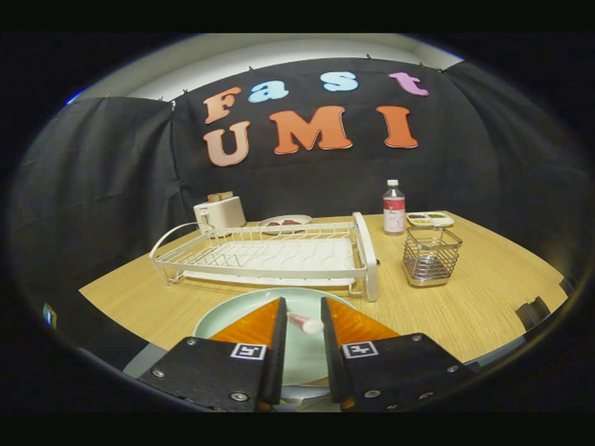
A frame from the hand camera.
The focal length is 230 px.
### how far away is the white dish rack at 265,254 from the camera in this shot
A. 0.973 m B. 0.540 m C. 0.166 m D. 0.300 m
B.

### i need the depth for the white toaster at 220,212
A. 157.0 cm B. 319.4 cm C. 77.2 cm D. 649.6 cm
C.

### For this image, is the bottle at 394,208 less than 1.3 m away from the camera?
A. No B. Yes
B.

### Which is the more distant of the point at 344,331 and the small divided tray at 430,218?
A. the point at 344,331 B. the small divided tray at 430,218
B.

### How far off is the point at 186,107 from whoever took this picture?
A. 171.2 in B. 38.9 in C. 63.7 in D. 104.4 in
B.

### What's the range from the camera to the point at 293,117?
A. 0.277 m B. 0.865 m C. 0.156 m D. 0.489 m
B.

